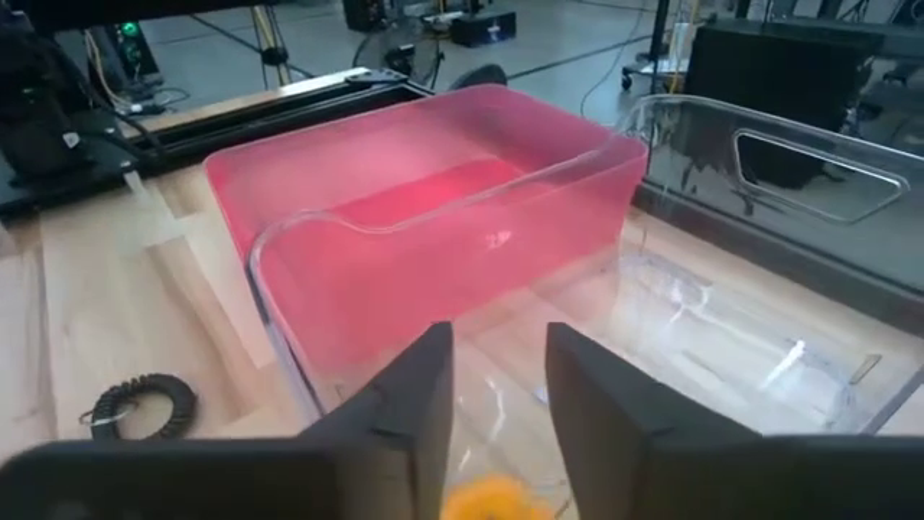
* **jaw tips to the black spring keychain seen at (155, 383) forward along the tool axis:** 11.2 centimeters
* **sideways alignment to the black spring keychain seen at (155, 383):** left by 17.2 centimeters
